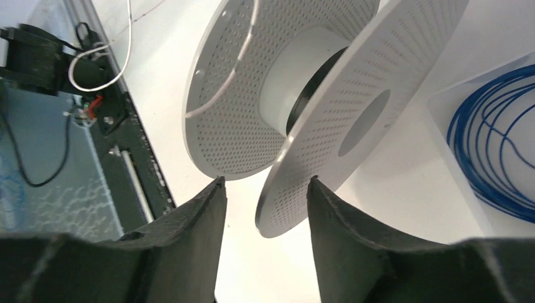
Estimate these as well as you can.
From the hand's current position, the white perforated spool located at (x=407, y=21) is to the right.
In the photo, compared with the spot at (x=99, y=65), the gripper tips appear lower.
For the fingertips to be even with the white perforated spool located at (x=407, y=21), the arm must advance 2 centimetres.
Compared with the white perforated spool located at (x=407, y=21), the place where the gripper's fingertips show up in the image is lower.
